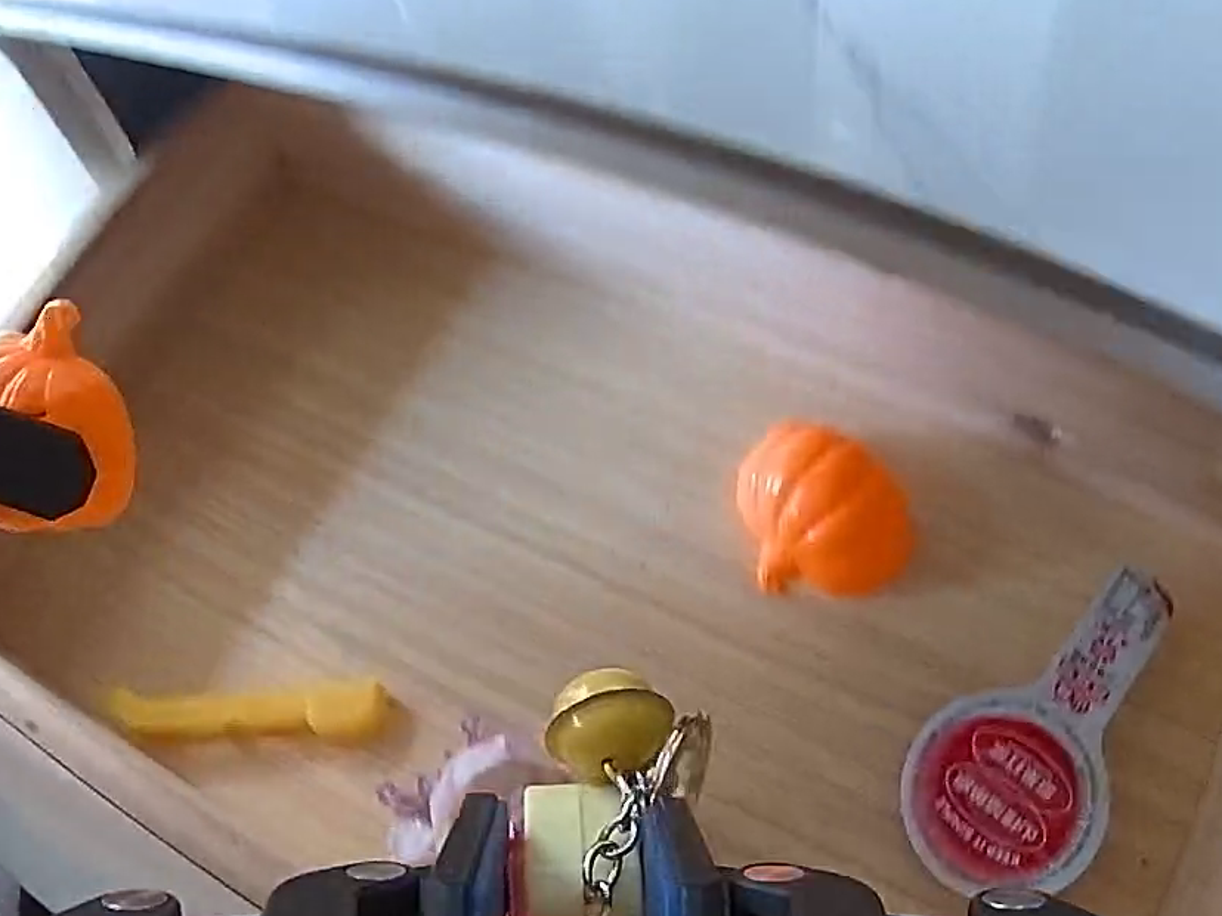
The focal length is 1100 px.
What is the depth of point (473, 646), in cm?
31.6
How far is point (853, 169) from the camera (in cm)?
17.0
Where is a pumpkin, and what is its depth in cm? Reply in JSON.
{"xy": [820, 507], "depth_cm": 30.5}
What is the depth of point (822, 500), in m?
0.305
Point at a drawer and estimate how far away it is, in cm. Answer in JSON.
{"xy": [451, 393], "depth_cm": 34.5}
